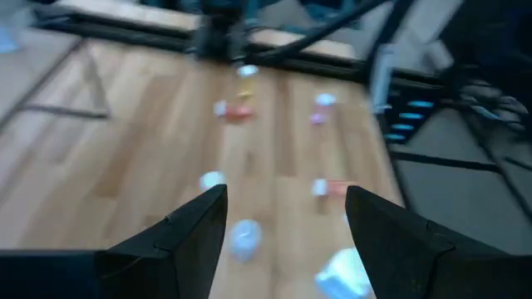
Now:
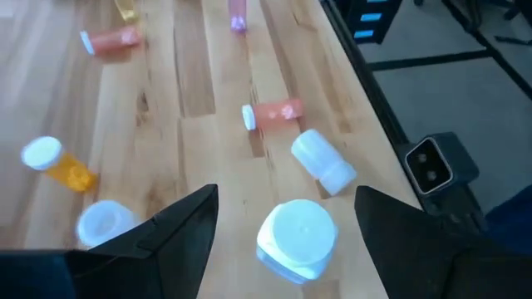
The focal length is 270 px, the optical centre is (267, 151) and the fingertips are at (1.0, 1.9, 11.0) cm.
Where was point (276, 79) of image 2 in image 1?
[338, 163]
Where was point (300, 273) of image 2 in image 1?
[355, 290]
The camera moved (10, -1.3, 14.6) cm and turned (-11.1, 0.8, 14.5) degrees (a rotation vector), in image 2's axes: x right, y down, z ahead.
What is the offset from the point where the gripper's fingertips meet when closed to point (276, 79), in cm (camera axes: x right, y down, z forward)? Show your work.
In image 1: (338, 163)
Lens distortion: small
Without the rotation = (338, 163) rotated by (11.1, -0.8, -14.5) degrees = (329, 93)
Parallax in x = 329 - 276 = 53 px
Pixels from centre = 329 - 267 = 62 px
Depth = (focal length * move right - pixels from centre * move ahead) / parallax = (270 * 10 - 62 * 14.6) / 53 = (2700 - 905.2) / 53 = 1794.8 / 53 = 33.9 cm
Right of the camera = (x - centre x) * depth / focal length = (276 - 267) * 33.9 / 270 = 1.1 cm
Down from the camera = (y - centre y) * depth / focal length = (79 - 151) * 33.9 / 270 = -9.0 cm
Offset = (right, down, depth) - fingertips = (1.1, -9.0, 33.9) - (1.0, 1.9, 11.0) = (0.1, -10.9, 22.9) cm
Would closing now pinch that exact spot? no
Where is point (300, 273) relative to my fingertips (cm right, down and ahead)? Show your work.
In image 1: (355, 290)
Lens distortion: small
Without the rotation = (355, 290) rotated by (11.1, -0.8, -14.5) degrees = (369, 206)
Parallax in x = 369 - 300 = 69 px
Pixels from centre = 369 - 267 = 102 px
Depth = (focal length * move right - pixels from centre * move ahead) / parallax = (270 * 10 - 102 * 14.6) / 69 = (2700 - 1489.2) / 69 = 1210.8 / 69 = 17.5 cm
Right of the camera = (x - centre x) * depth / focal length = (300 - 267) * 17.5 / 270 = 2.1 cm
Down from the camera = (y - centre y) * depth / focal length = (273 - 151) * 17.5 / 270 = 7.9 cm
Offset = (right, down, depth) - fingertips = (2.1, 7.9, 17.5) - (1.0, 1.9, 11.0) = (1.1, 6.0, 6.5) cm
Would closing now pinch that exact spot? no
